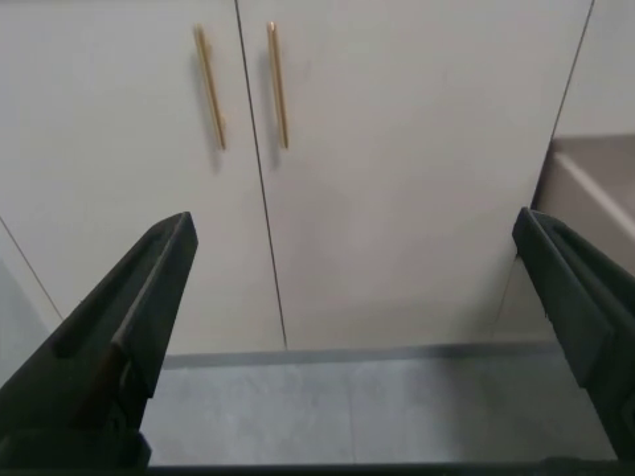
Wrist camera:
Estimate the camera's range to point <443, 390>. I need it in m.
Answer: Approx. 0.905 metres.
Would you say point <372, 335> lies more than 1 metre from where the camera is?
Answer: No.
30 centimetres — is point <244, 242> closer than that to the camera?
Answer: No.
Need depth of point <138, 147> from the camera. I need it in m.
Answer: Approx. 0.598 metres.
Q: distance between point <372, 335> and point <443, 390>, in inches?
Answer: Approx. 8.5 inches.
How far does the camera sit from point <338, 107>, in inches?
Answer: Approx. 22.4 inches.
